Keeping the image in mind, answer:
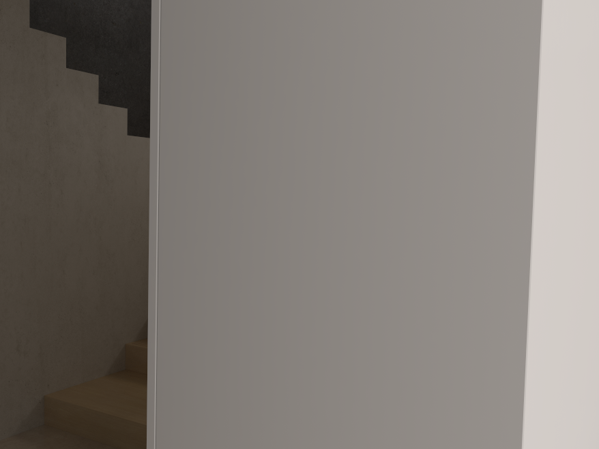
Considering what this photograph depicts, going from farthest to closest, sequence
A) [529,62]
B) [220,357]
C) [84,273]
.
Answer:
[84,273], [220,357], [529,62]

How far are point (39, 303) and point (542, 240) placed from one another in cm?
340

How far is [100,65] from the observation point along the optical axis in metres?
4.89

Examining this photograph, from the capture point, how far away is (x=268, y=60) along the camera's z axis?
2.87 ft

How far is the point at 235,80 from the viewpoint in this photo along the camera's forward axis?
905 mm

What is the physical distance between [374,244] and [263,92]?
0.91 ft

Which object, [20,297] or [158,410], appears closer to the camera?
[158,410]

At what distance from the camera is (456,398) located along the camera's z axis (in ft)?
2.47

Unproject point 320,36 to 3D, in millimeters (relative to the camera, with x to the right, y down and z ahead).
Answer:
(29, -258, 830)

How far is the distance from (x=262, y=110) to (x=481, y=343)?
44 centimetres

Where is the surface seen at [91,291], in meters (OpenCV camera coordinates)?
(-1.35, 0.44, 3.92)

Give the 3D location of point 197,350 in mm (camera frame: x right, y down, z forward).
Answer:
(-162, 200, 959)

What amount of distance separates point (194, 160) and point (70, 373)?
3293 mm

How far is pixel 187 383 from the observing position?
0.97 m

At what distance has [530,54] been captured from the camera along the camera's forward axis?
0.70m

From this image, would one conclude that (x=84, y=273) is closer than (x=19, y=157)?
No

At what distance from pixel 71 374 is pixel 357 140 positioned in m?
3.52

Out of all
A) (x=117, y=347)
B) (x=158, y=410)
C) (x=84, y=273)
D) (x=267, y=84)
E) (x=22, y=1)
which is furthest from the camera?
(x=117, y=347)

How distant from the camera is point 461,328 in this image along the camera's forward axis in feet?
2.45

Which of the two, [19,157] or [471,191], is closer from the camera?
[471,191]

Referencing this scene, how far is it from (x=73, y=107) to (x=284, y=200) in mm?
3240

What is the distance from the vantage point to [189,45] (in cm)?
95

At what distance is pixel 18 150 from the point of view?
11.2 ft
